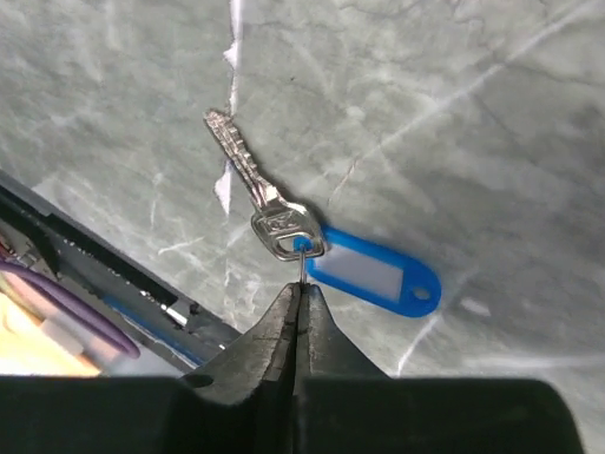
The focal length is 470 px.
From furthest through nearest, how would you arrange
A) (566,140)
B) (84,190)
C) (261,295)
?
(84,190)
(261,295)
(566,140)

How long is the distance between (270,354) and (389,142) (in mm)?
53

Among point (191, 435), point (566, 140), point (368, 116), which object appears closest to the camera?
point (191, 435)

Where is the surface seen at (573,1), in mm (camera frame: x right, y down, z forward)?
(40, -33, 67)

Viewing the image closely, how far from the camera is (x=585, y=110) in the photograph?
3.02 inches

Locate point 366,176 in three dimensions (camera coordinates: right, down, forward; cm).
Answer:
(1.6, -1.3, 11.6)

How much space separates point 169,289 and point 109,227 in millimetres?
57

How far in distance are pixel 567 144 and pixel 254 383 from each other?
0.069 metres

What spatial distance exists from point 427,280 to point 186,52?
8.9 cm

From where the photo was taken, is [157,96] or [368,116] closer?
[368,116]

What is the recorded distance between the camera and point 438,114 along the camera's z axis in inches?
3.66

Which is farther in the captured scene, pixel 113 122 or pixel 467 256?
pixel 113 122

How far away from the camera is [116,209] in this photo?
22.4cm

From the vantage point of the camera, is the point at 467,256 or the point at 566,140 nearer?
the point at 566,140

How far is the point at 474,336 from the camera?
5.45 inches

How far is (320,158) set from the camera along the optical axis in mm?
121

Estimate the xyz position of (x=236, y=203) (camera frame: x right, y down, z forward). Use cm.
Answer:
(-2.3, -0.8, 16.0)

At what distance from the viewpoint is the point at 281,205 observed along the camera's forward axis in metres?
0.141

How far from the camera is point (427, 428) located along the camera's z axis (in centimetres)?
3.1

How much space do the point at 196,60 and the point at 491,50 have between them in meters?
0.074

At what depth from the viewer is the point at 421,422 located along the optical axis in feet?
0.103

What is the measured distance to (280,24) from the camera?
9.9 centimetres

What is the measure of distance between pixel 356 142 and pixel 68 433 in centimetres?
9.1
